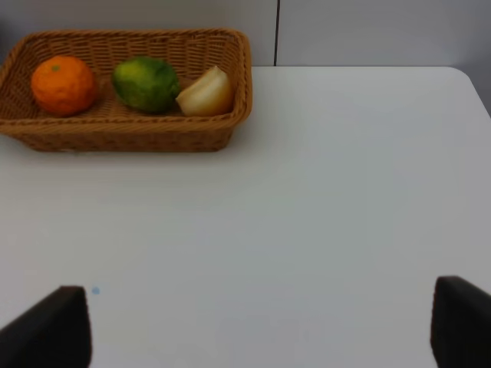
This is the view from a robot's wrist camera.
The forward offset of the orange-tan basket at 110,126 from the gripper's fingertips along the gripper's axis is 36.9 cm.
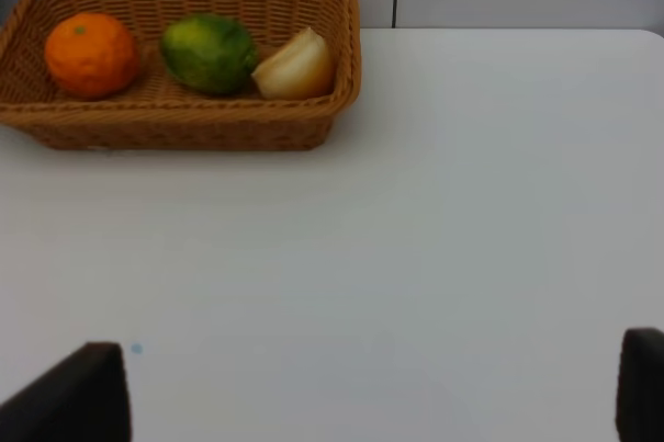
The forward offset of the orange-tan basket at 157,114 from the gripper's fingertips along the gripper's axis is 37.2 cm.
